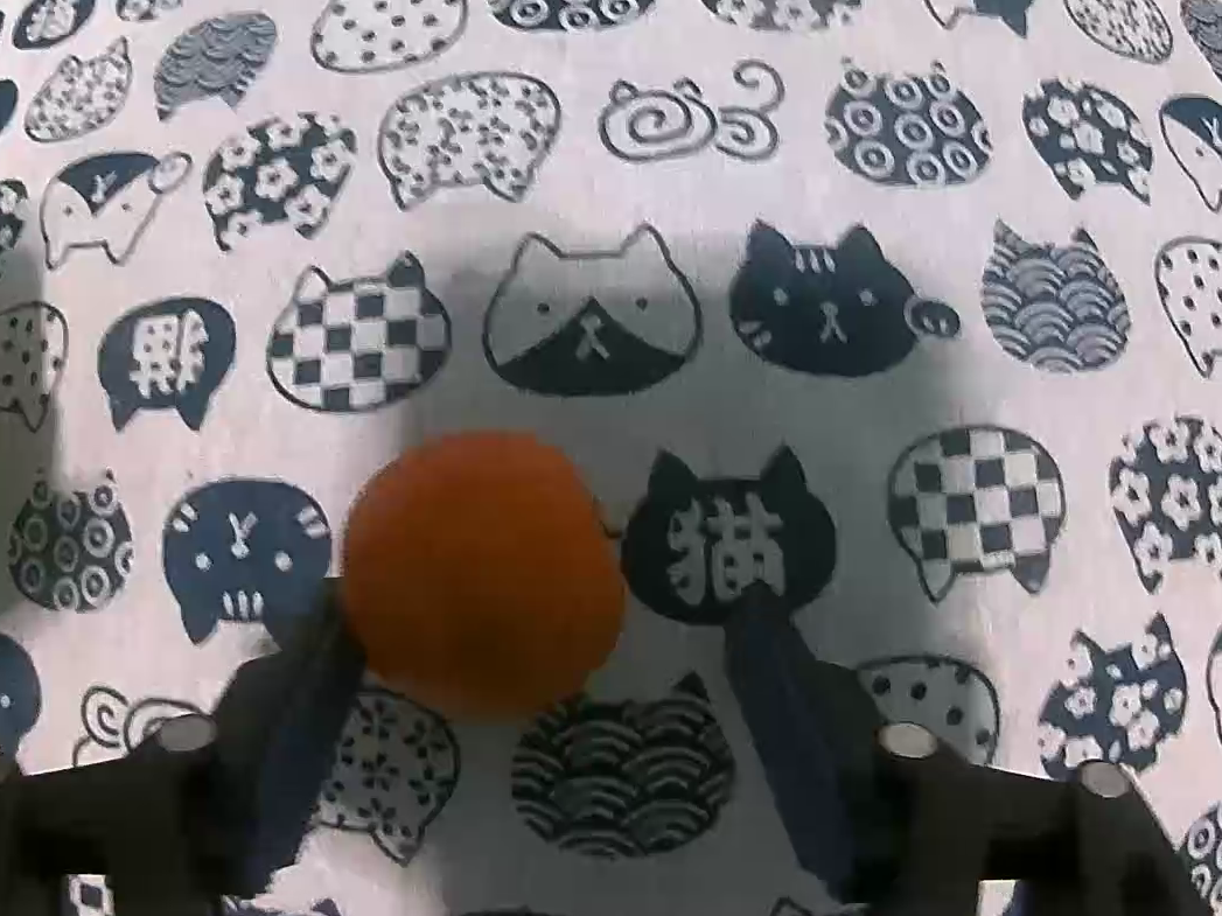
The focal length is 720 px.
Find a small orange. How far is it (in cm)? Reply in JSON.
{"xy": [479, 591], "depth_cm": 9.2}
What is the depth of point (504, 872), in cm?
11.7
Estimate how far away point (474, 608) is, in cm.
9.3
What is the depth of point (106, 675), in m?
0.141
